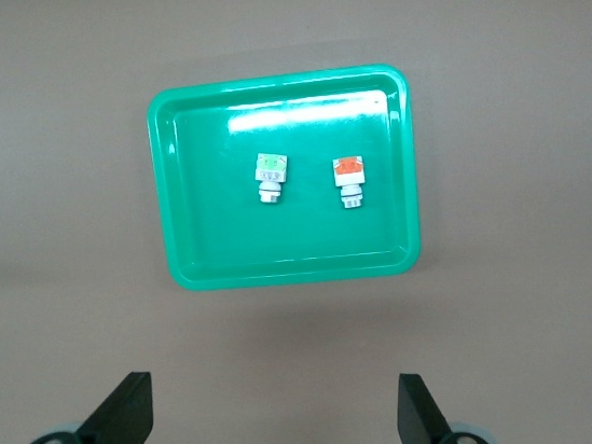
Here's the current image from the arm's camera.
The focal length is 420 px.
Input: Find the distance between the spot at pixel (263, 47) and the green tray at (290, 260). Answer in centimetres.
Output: 28.0 centimeters
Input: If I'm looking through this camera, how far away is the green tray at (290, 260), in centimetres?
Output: 57.1 centimeters
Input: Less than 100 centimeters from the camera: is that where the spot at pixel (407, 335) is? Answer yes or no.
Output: Yes
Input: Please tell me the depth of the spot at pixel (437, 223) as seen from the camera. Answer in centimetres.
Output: 54.9 centimeters
